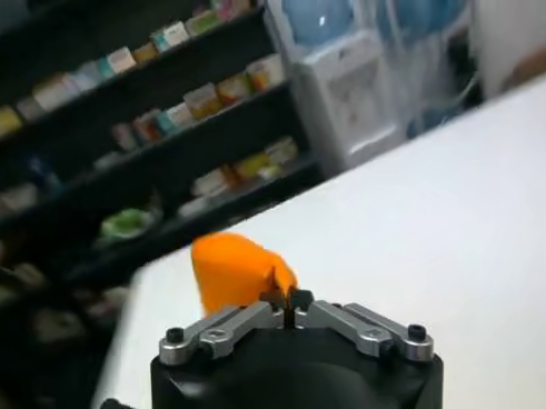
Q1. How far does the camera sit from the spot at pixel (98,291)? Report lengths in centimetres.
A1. 187 cm

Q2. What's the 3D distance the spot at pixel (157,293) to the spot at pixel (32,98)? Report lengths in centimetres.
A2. 135 cm

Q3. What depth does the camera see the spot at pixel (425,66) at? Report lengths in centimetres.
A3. 192 cm

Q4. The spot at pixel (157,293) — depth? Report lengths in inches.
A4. 24 in

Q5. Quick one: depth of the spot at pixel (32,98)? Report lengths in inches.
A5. 59 in

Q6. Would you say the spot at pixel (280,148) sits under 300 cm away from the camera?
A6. Yes

